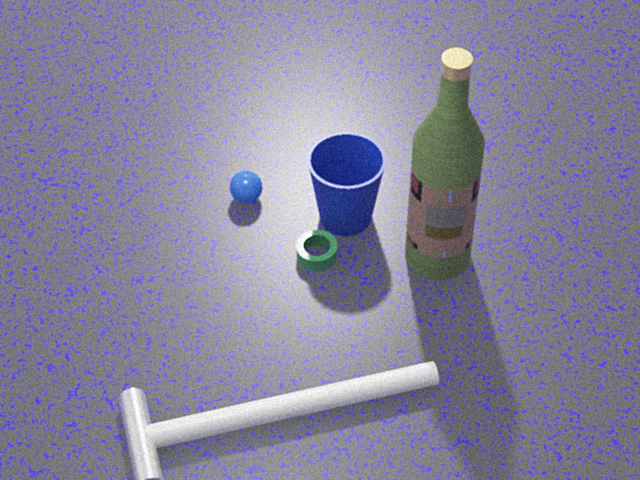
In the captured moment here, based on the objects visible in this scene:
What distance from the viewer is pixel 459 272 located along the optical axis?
4.918ft

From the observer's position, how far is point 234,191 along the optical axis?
1552mm

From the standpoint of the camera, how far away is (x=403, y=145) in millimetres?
1639

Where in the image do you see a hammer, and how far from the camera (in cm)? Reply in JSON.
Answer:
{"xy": [254, 412], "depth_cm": 135.3}

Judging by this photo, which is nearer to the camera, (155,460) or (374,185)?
(155,460)

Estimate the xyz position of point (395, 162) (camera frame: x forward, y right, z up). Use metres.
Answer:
(1.620, 0.093, 0.096)

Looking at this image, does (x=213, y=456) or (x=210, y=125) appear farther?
(x=210, y=125)

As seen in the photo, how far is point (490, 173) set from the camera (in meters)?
1.607

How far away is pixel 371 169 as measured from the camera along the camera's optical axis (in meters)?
1.529

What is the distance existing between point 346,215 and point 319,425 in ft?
0.854

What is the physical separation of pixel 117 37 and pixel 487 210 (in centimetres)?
56.9

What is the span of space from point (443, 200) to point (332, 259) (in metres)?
0.171

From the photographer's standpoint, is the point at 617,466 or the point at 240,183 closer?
the point at 617,466

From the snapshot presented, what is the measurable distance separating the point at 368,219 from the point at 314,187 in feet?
0.266

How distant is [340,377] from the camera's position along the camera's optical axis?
4.628 ft

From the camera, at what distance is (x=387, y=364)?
1422mm

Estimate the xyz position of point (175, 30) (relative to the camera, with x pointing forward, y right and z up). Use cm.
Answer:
(178.3, -19.6, 28.4)

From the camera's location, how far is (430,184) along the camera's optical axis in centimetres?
138.4
